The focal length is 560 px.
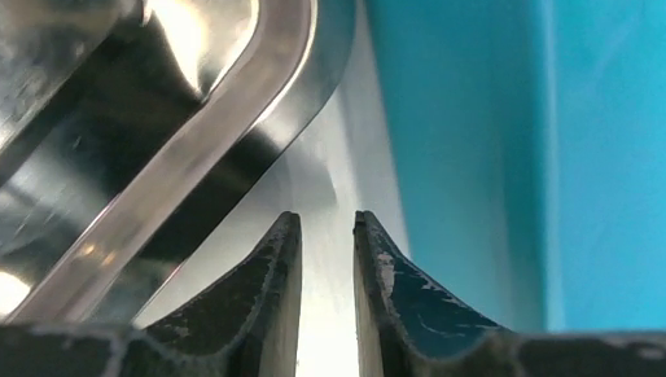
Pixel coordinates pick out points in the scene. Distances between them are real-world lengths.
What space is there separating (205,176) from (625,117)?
96 mm

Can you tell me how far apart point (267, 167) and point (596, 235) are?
0.258 ft

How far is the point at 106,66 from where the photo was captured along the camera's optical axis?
122 millimetres

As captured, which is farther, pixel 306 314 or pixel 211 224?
pixel 306 314

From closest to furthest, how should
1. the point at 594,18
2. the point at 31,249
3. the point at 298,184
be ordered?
the point at 594,18, the point at 31,249, the point at 298,184

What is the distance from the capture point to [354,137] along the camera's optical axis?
155 mm

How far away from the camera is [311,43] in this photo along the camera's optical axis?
5.25 inches

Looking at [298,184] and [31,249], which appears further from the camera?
[298,184]

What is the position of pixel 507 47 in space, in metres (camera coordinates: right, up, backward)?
(0.035, 0.028, -0.109)

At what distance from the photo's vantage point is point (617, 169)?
120mm

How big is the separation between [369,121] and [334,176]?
18mm

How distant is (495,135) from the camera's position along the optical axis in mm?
121

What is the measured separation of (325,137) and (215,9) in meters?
0.045

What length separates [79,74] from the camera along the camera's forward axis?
12.1 centimetres

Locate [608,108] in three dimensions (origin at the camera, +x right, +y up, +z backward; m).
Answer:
(0.057, 0.017, -0.114)

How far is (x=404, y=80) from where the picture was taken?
14.3 centimetres

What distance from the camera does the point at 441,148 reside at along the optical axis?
0.141 meters

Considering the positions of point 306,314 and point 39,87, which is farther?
point 306,314

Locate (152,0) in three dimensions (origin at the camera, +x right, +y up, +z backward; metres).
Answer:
(-0.040, 0.042, -0.121)

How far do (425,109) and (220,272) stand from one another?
2.75 inches

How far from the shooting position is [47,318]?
5.36 inches

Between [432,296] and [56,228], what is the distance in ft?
0.296

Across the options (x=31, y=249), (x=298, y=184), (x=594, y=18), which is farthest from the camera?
(x=298, y=184)
